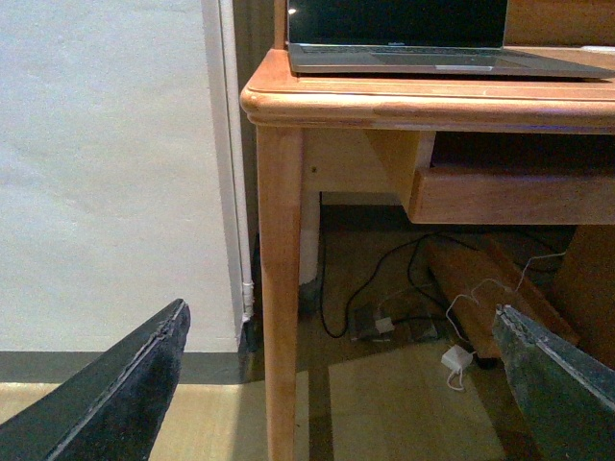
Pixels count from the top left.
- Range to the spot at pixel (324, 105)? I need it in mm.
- 281 mm.
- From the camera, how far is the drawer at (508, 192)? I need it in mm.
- 320 mm.
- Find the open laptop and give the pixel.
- (422, 38)
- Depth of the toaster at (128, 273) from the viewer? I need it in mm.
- I can't find the toaster in this picture.
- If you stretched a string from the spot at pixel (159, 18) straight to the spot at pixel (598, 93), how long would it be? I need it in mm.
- 519 mm.
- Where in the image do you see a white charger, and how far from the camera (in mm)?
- (455, 361), 981 mm
